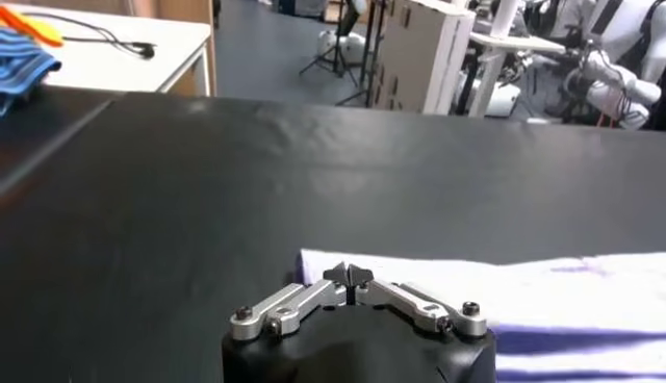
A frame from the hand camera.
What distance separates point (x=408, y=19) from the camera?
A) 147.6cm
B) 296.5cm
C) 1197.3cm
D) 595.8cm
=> A
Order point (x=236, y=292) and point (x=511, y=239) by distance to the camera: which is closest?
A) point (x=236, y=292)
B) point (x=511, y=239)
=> A
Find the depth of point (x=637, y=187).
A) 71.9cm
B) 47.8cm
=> B
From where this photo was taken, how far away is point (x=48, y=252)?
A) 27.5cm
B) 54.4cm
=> A
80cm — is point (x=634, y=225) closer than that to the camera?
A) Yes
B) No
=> A
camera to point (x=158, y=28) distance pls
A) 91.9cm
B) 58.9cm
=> A
